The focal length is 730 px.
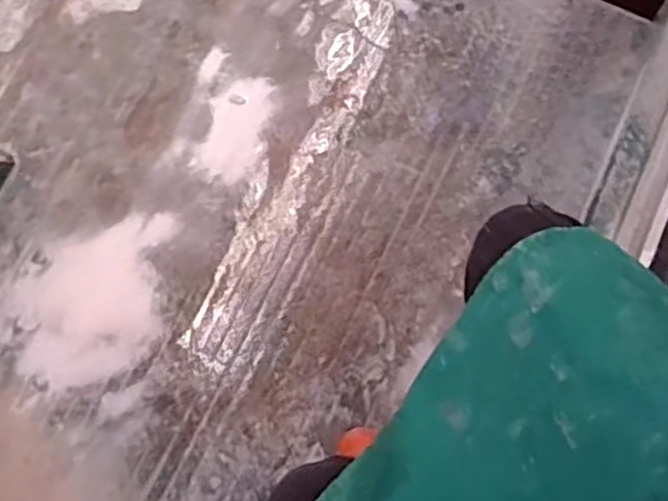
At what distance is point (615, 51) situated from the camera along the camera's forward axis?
1235 millimetres

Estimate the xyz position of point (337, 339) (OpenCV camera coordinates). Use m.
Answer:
(0.010, 0.144, 1.229)

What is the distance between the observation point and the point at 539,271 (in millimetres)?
560

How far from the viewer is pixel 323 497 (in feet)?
2.16

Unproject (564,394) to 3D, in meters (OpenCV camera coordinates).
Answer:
(0.168, 0.104, 0.523)

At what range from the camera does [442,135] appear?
1254 mm

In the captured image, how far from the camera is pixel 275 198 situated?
4.191 ft

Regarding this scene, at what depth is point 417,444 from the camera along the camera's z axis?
0.58m

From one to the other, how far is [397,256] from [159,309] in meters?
0.41

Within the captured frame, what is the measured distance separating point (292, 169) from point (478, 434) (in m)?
0.80

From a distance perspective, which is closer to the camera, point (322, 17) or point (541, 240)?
point (541, 240)

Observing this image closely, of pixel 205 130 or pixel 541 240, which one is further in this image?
pixel 205 130

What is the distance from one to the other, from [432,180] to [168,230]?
1.511ft

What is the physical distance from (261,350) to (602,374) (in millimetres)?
801

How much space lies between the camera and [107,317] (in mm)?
1287

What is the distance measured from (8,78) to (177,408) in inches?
26.50

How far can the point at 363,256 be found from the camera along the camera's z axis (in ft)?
4.07

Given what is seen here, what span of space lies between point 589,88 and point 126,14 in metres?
0.86

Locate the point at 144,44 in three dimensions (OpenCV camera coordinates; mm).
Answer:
(-343, -381, 1353)

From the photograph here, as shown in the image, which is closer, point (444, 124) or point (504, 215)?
point (504, 215)

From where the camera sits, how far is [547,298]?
0.55 meters
